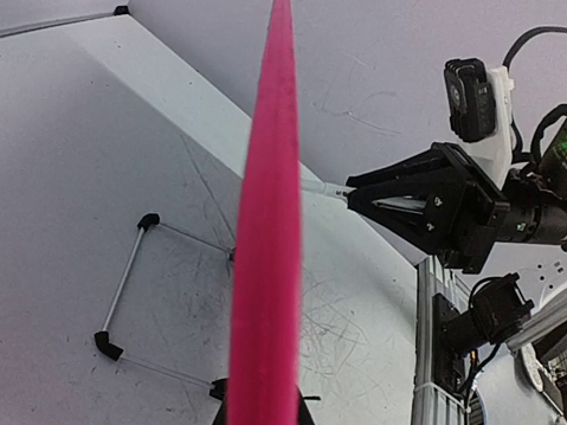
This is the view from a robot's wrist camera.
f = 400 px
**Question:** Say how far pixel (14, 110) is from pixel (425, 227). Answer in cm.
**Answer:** The distance is about 40.4 centimetres.

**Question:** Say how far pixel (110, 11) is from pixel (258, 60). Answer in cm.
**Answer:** The distance is about 29.3 centimetres.

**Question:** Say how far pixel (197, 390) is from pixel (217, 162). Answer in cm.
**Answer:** The distance is about 30.2 centimetres.

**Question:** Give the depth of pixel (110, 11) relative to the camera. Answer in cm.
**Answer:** 62.0 centimetres from the camera.

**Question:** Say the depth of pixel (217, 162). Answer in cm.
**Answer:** Pixel (217, 162) sits about 52.1 centimetres away.

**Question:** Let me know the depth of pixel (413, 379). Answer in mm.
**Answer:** Somewhere near 503 millimetres.

